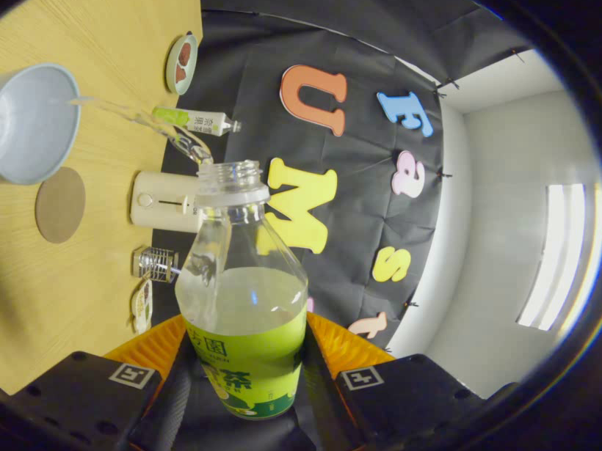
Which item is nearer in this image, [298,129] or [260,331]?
[260,331]

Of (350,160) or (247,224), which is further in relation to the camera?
(350,160)

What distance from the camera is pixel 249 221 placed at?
0.101m

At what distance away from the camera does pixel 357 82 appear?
0.829 m

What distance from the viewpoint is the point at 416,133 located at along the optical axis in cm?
104.7

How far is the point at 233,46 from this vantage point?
0.580 m

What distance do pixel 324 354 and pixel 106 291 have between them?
501mm

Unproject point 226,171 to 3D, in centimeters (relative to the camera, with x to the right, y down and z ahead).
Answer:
(-3.1, -2.7, 9.4)

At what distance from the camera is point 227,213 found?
97 millimetres

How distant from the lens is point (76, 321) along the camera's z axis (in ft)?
0.759

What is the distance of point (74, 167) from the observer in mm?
203

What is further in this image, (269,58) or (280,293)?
(269,58)

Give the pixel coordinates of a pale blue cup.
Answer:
[19, 124]

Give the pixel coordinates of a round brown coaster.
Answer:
(60, 204)

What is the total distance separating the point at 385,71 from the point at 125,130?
1146mm

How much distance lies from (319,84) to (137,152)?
0.724 meters

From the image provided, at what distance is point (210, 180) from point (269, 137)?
2.406 ft

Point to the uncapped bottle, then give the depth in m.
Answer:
(243, 292), 0.094 m

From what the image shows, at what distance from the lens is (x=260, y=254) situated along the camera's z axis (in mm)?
102

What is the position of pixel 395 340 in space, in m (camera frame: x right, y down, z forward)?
(0.787, 1.012, 1.524)
